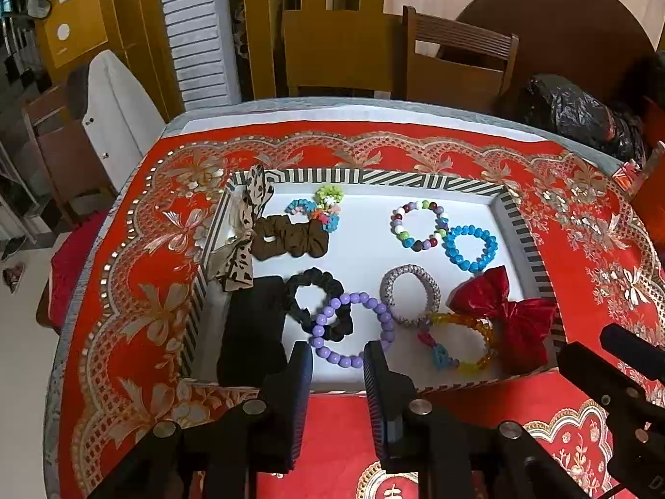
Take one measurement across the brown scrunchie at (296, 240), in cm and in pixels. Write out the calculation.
True size ~ 7.3 cm
Opposite edges: (253, 238), (328, 235)
Apparent size = sqrt((328 - 253)**2 + (238 - 235)**2) = 75 px
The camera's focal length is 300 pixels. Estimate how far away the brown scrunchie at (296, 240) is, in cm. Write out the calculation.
Depth = focal length * true size / apparent size = 300 * 7.3 / 75 = 29.2 cm
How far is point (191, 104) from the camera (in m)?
0.876
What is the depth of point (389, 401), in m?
0.084
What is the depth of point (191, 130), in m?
0.429
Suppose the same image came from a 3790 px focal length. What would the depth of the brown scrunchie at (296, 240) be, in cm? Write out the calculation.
Depth = focal length * true size / apparent size = 3790 * 7.3 / 75 = 368.9 cm
